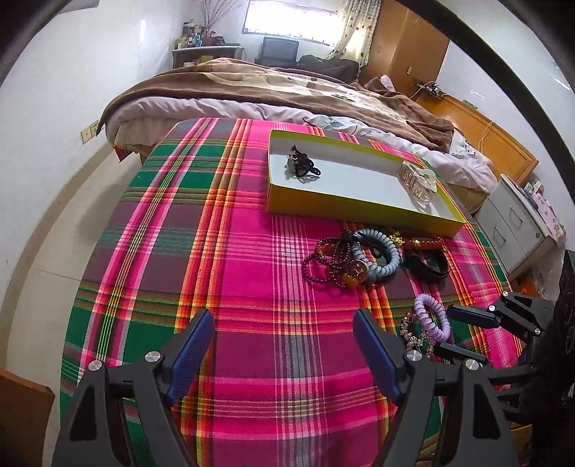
How far does the camera sit from the point at x=369, y=132? Tell me briefly.
The camera is 0.636 m from the point at x=369, y=132.

Which is at a greater distance from the camera, the point at x=266, y=166 or the point at x=302, y=409? Tell me briefly.
I'd go with the point at x=266, y=166.

the point at x=155, y=103 or the point at x=386, y=160 nearer to camera
Tell me briefly.
Should be the point at x=386, y=160.

